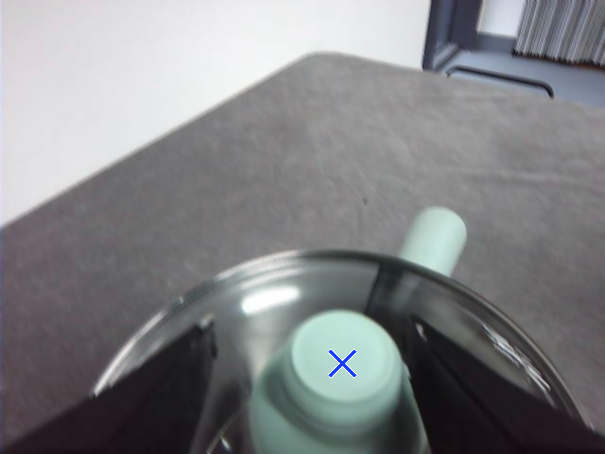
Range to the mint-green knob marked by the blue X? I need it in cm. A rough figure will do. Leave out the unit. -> 11
